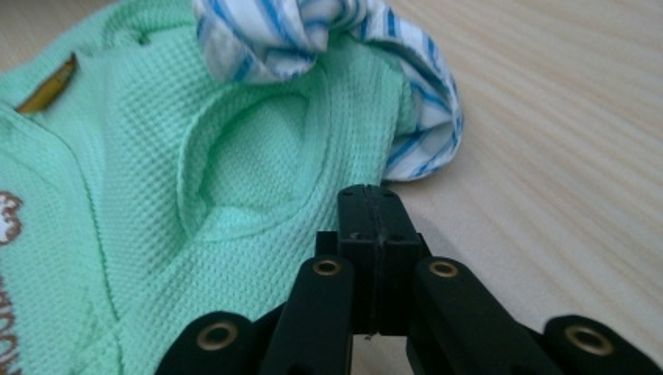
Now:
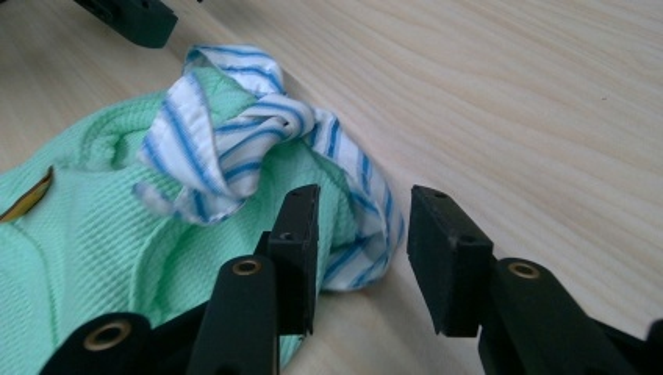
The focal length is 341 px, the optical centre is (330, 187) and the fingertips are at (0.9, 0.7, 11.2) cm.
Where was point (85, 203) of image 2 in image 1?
[125, 73]
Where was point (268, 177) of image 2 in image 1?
[320, 65]
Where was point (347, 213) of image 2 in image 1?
[410, 98]
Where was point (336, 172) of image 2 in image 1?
[393, 61]
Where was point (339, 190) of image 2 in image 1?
[401, 75]
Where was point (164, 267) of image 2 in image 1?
[209, 157]
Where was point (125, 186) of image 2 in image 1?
[171, 55]
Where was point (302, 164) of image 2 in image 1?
[354, 51]
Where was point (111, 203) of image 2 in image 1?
[155, 73]
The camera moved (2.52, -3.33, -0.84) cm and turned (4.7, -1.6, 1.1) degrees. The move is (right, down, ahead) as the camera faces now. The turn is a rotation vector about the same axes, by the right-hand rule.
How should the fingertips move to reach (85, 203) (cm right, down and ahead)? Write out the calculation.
Match in image 1: (125, 73)
Lens distortion: small
Without the rotation = (125, 73) rotated by (-4.7, 1.6, -1.1) degrees = (140, 109)
Disparity in y = 109 - 203 = -94 px
Pixels from centre = 109 - 187 = -78 px
Depth = (focal length × move down - pixels from centre × move ahead) / disparity = (341 × (-3.33) - (-78) × (-0.84)) / (-94) = (-1135.53 - 65.52) / (-94) = -1201.05 / (-94) = 12.8 cm
Right of the camera = (x - centre x) × depth / focal length = (85 - 330) × 12.8 / 341 = -9.2 cm
Down from the camera = (y - centre y) × depth / focal length = (203 - 187) × 12.8 / 341 = 0.6 cm
From the fingertips = (right, down, depth) - fingertips = (-9.2, 0.6, 12.8) - (0.9, 0.7, 11.2) = (-10.1, -0.1, 1.6) cm
Between the fingers? no
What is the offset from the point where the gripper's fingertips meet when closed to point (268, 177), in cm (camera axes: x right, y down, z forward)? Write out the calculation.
Match in image 1: (320, 65)
Lens distortion: small
Without the rotation = (320, 65) rotated by (-4.7, 1.6, -1.1) degrees = (328, 96)
Disparity in y = 96 - 177 = -81 px
Pixels from centre = 96 - 187 = -91 px
Depth = (focal length × move down - pixels from centre × move ahead) / disparity = (341 × (-3.33) - (-91) × (-0.84)) / (-81) = (-1135.53 - 76.44) / (-81) = -1211.97 / (-81) = 15.0 cm
Right of the camera = (x - centre x) × depth / focal length = (268 - 330) × 15.0 / 341 = -2.7 cm
Down from the camera = (y - centre y) × depth / focal length = (177 - 187) × 15.0 / 341 = -0.4 cm
From the fingertips = (right, down, depth) - fingertips = (-2.7, -0.4, 15.0) - (0.9, 0.7, 11.2) = (-3.6, -1.1, 3.8) cm
Between the fingers? no
